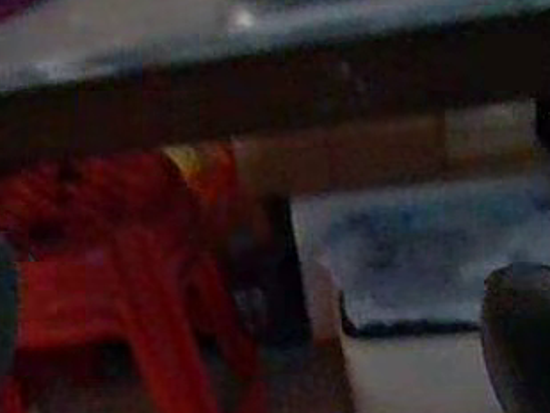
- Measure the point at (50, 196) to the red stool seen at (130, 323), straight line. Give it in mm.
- Around 196 millimetres.
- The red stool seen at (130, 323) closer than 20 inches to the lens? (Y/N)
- N
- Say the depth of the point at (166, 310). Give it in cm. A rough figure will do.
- 77 centimetres from the camera.
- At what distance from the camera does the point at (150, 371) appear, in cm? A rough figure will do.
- 79 centimetres or so.
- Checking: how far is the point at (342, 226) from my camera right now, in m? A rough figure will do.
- Estimated at 1.04 metres.
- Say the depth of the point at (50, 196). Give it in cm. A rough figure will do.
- Around 84 centimetres.
